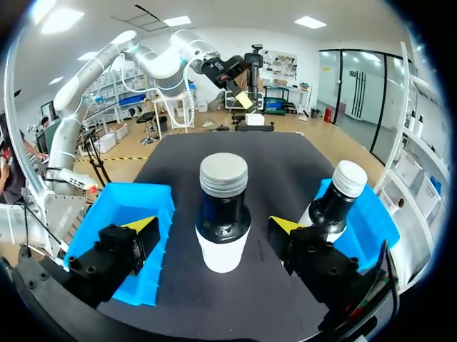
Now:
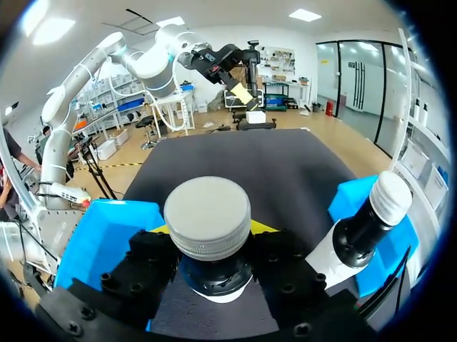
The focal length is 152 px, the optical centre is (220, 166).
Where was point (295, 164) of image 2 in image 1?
[287, 163]
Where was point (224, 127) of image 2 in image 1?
[223, 127]
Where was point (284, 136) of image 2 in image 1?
[279, 138]
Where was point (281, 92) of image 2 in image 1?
[281, 97]
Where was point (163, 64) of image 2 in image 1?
[176, 67]
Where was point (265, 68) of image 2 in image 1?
[267, 72]
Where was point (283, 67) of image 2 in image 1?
[285, 72]
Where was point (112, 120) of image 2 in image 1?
[113, 113]
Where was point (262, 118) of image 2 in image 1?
[261, 121]
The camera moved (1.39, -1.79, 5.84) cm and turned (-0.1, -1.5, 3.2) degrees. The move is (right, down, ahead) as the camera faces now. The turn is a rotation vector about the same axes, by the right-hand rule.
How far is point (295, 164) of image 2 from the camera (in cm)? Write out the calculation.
Same point in image 1: (287, 163)
Lens distortion: too large to triangulate
Depth by eye ~ 40.2 cm
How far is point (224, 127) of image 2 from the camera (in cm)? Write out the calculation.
Same point in image 1: (223, 127)
Lens distortion: small
With the camera's turn undone = (223, 127) rotated by (0.1, 1.5, -3.2) degrees = (225, 126)
Parallax in x = 225 - 224 = 1 px, too small to triangulate
Depth by eye ~ 274.3 cm
